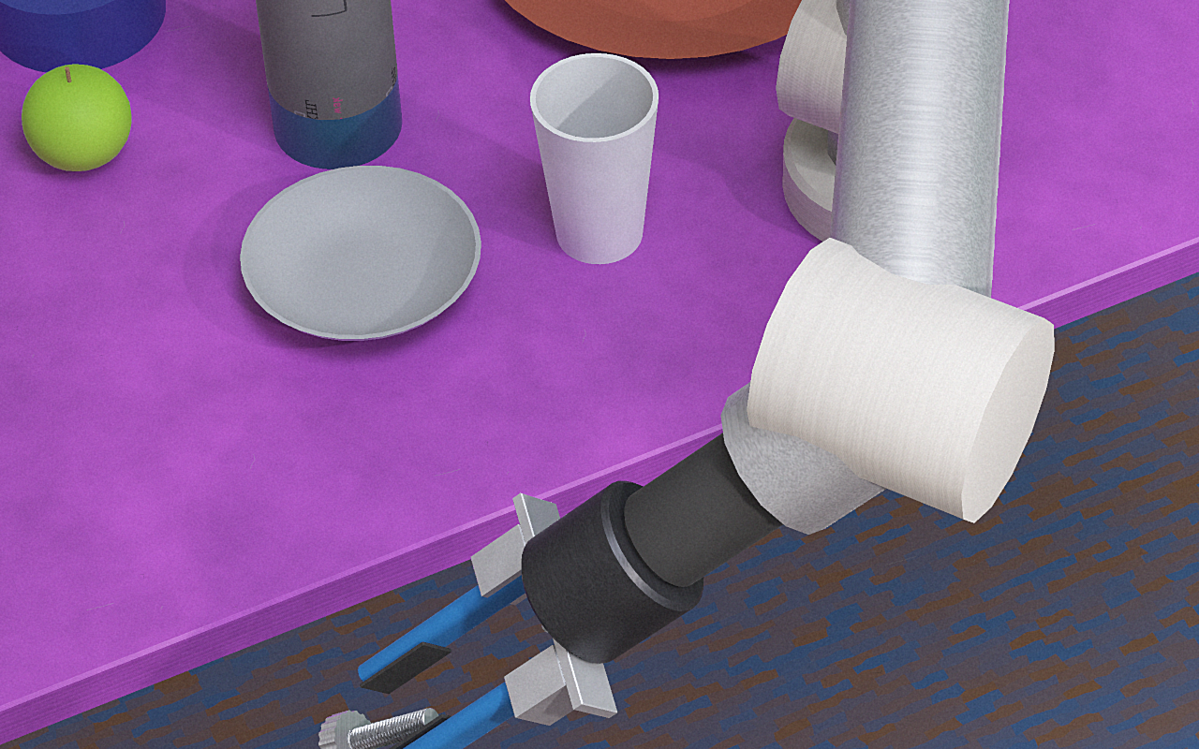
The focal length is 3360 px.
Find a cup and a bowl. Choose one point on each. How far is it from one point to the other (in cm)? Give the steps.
Cup: pixel (596, 152), depth ~ 182.3 cm
Bowl: pixel (361, 253), depth ~ 190.8 cm
Gap in the image plane ~ 14.3 cm
Depth gap = 190.8 - 182.3 = 8.5 cm
Total distance = sqrt(gap in the image plane**2 + depth gap**2) = sqrt(14.3**2 + 8.5**2) = 16.6 cm
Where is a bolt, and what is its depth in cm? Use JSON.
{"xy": [367, 733], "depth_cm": 154.2}
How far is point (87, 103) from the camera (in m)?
1.924
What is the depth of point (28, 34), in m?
2.001
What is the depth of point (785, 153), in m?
1.913
